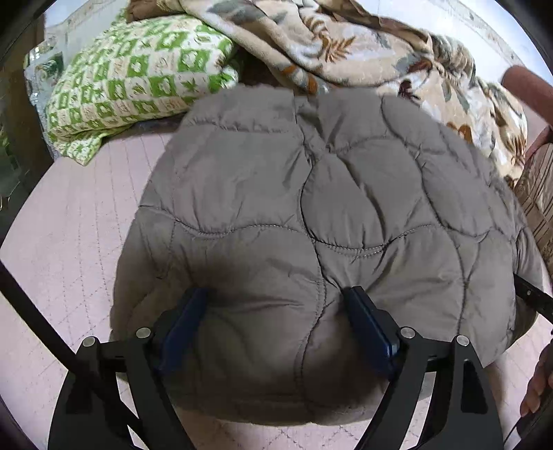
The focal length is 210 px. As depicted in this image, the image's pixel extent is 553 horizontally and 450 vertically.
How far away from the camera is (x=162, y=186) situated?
146 mm

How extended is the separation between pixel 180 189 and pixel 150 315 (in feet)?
0.29

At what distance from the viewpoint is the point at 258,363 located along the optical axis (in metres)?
0.09

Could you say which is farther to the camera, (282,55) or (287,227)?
(282,55)

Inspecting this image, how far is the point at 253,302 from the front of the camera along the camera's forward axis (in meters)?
0.10

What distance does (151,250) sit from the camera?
0.12 meters

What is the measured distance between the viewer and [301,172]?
0.14 m

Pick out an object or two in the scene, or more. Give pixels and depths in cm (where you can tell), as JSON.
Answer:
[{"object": "pink quilted bed cover", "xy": [80, 235]}, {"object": "quilted grey jacket", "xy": [311, 215], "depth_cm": 12.2}, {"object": "green-and-white checked pillow", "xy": [138, 73], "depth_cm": 20.0}]

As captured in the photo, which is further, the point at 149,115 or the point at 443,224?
the point at 149,115

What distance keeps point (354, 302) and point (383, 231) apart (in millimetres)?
47

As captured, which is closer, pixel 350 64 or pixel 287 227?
pixel 287 227

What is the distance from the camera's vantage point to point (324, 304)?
3.90 inches

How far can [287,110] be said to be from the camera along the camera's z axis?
0.623 feet

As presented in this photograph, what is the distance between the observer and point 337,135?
0.16 m

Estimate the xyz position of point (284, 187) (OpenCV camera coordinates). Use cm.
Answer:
(0.6, -2.7, 13.3)

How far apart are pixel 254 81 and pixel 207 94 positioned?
110mm

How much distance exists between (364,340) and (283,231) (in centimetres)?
7.0

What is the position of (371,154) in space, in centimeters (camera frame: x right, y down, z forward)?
(7.5, -6.0, 14.8)
